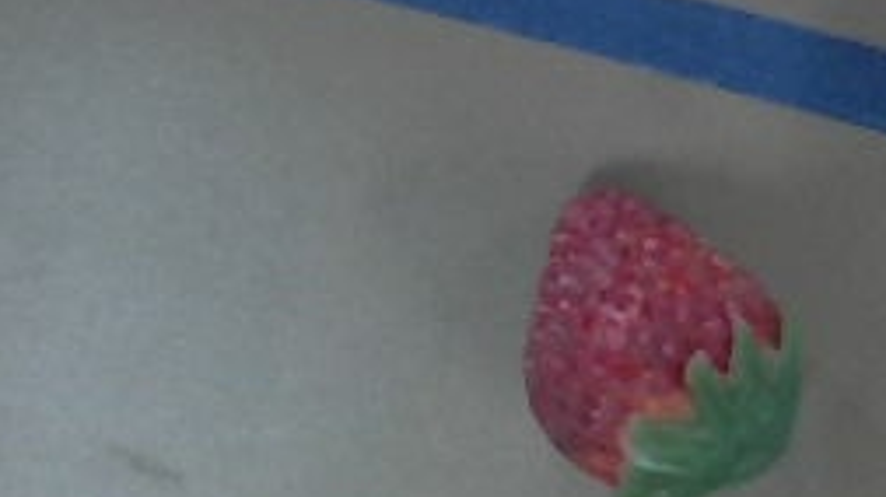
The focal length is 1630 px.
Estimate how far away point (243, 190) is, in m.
0.204
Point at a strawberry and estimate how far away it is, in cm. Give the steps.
Location: (663, 362)
Endpoints: (542, 278), (776, 457)
Size in the image = √((776 − 542)² + (457 − 278)²) = 295 px
Real size ≈ 3.5 cm
Depth = focal length × real size ÷ size in the image = 1630 × 3.5 ÷ 295 = 19.3 cm
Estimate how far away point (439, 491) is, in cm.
21.5
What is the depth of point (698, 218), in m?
0.204
